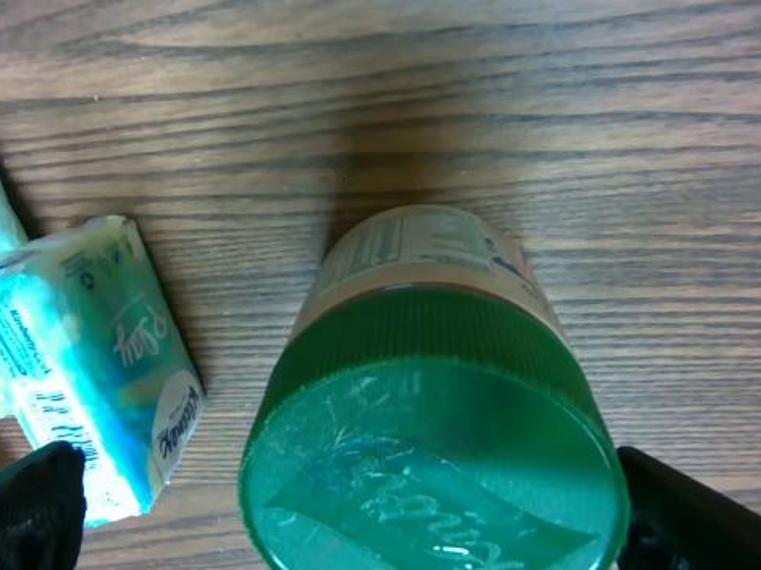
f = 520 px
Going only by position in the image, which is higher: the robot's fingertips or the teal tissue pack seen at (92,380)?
the teal tissue pack seen at (92,380)

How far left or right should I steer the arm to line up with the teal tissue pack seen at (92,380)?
left 7 centimetres

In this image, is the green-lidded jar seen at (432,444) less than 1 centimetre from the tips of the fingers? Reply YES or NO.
NO

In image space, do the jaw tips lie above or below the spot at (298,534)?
above

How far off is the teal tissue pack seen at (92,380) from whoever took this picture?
13 centimetres

